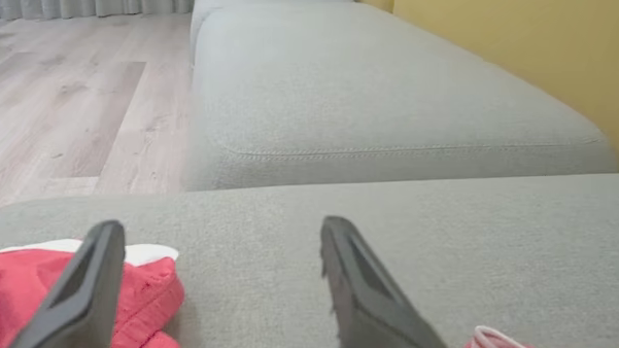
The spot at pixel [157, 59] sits 234.7cm from the camera.
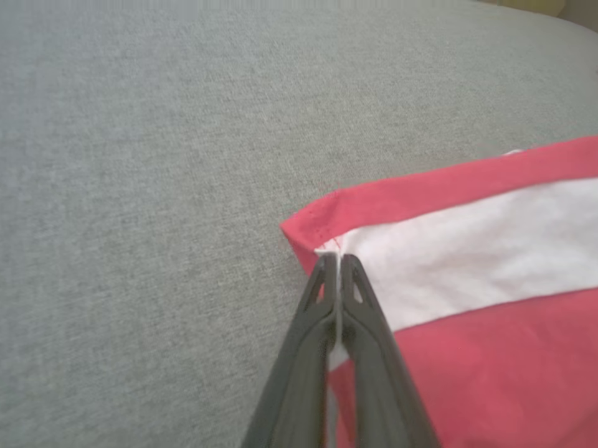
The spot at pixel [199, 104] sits 16.4cm from the camera.
